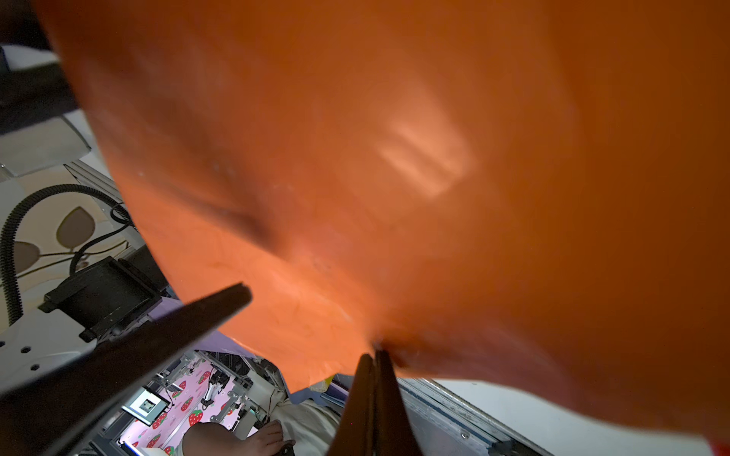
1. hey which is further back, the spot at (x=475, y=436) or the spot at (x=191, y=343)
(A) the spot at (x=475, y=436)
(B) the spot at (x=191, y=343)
A
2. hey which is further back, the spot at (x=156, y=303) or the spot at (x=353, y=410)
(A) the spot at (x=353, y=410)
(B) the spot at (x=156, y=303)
B
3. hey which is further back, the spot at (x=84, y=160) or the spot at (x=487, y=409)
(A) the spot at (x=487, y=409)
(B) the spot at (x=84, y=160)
B
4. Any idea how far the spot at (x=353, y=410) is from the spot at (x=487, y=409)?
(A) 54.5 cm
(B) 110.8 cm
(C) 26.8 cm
C
